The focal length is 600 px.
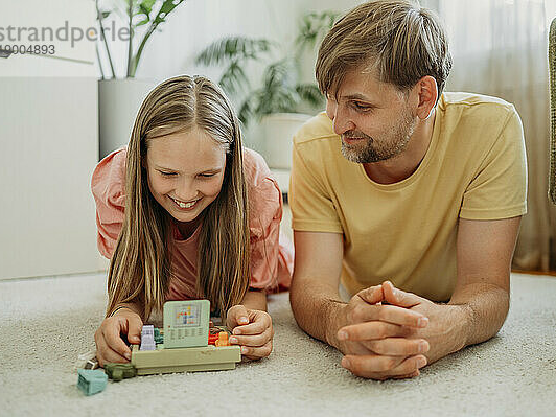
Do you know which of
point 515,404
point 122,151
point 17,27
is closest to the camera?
point 515,404

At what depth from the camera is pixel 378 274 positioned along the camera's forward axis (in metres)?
1.24

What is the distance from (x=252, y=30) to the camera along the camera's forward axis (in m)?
2.87

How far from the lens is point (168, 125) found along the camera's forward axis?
1009mm

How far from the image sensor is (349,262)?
127 cm

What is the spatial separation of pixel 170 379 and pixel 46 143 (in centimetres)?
124

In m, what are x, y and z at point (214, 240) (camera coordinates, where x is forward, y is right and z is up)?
(1.12, -0.12, -0.06)

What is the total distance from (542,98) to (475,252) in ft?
3.88

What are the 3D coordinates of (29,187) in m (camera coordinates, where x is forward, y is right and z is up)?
(1.81, -0.75, 0.06)

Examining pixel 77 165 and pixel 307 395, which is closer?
pixel 307 395

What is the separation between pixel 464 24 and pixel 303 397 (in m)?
1.83

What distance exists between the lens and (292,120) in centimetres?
249

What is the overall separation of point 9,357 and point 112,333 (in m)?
0.19

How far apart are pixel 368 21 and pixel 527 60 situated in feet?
4.03

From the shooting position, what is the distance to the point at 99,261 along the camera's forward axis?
1959 millimetres

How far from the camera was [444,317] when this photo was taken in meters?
0.84

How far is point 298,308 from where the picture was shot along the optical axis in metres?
1.07

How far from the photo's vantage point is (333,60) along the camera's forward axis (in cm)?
99

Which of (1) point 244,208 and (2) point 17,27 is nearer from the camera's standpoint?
(1) point 244,208

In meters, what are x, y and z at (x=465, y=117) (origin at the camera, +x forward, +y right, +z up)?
(1.12, 0.35, 0.17)

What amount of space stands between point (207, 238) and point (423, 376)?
0.50m

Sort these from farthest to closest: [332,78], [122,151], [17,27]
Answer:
[17,27], [122,151], [332,78]

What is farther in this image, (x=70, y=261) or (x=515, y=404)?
(x=70, y=261)
